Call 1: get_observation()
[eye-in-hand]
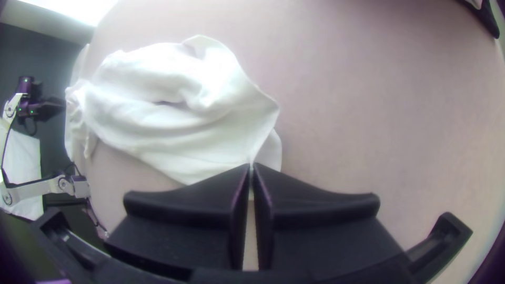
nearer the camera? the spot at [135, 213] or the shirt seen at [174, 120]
spot at [135, 213]

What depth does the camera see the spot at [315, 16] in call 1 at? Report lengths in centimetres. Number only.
13.9

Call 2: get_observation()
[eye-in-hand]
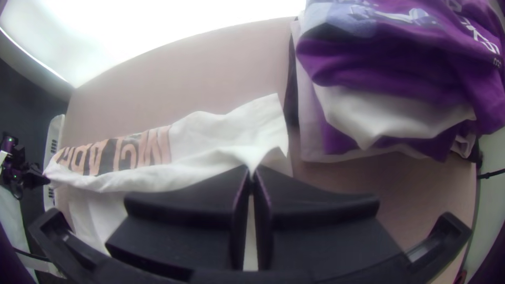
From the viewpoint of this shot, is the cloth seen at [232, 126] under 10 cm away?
no

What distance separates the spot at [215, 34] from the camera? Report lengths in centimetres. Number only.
30.5

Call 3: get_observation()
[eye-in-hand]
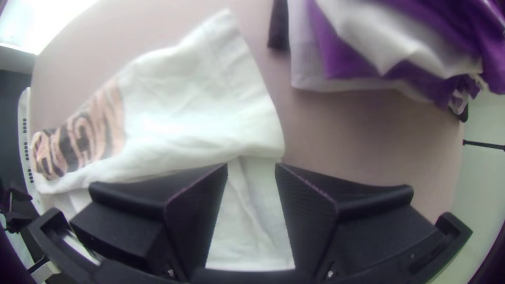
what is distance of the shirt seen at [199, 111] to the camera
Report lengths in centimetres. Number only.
15.9

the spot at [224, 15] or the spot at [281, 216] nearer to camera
spot at [224, 15]

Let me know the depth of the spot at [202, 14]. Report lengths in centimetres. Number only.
18.0

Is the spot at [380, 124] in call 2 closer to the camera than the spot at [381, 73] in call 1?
yes

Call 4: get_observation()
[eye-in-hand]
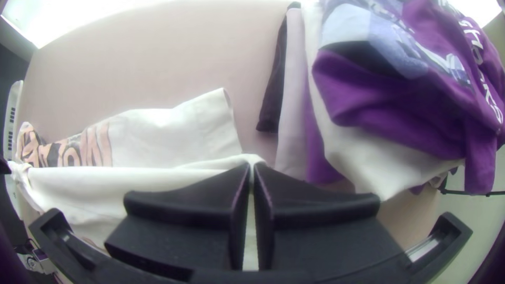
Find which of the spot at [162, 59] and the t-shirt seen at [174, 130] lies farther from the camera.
spot at [162, 59]

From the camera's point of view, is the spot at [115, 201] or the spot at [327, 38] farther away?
spot at [115, 201]

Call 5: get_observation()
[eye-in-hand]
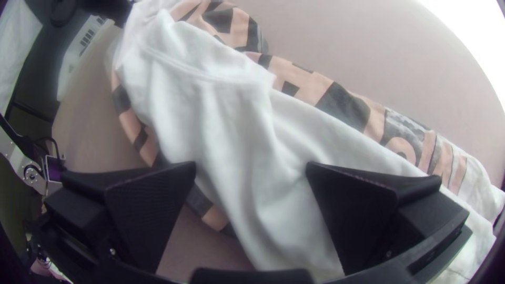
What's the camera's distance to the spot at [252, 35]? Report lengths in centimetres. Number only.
14.6

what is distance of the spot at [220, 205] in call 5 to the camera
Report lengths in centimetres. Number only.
9.2

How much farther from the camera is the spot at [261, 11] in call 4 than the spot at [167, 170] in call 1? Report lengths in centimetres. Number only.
5.5

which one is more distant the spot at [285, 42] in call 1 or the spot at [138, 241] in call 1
spot at [285, 42] in call 1

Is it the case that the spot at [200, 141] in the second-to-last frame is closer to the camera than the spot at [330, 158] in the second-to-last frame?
no

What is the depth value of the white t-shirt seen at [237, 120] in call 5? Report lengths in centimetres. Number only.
9.5

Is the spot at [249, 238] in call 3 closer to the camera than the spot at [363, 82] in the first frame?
no

